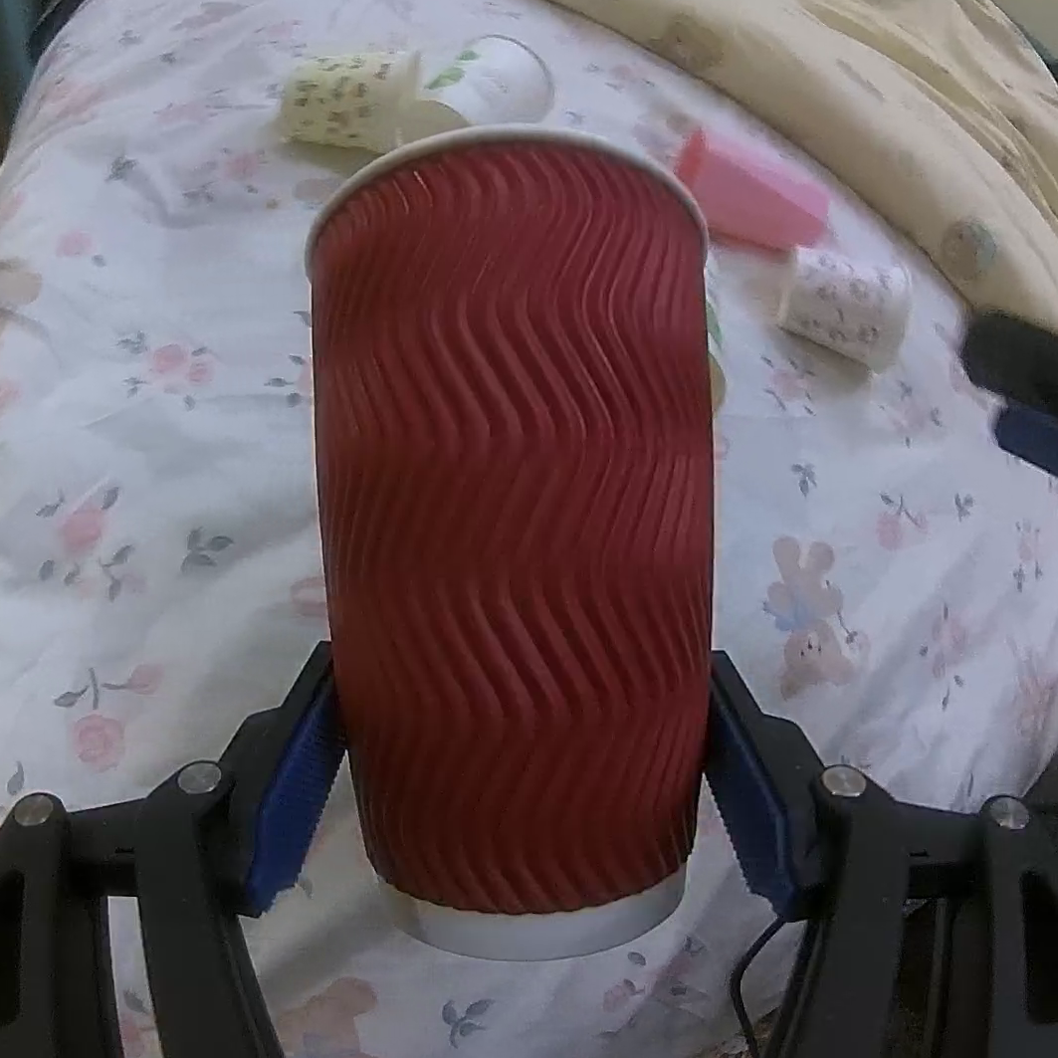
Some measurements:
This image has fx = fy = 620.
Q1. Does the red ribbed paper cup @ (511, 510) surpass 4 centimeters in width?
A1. Yep.

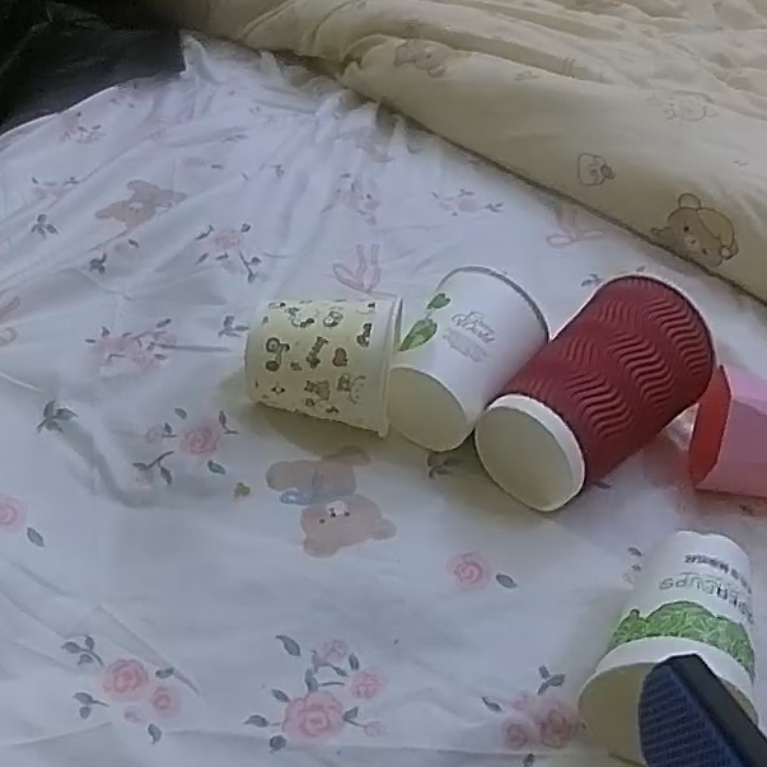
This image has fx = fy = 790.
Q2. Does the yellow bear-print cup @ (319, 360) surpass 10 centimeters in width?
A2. Nope.

